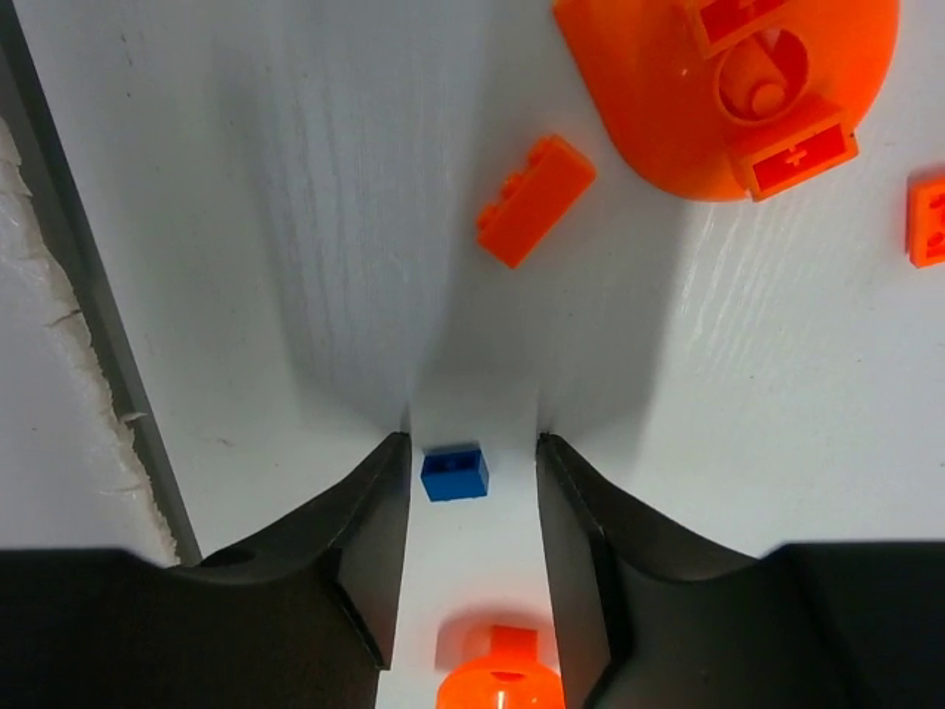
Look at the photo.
Is the orange rectangular brick near (539,192) hovering to the left of the claw? Return a boolean. -> False
From the orange rectangular brick near (539,192), which vertical direction in the image leads to the tiny blue brick near (454,473)? Say up or down. -> Down
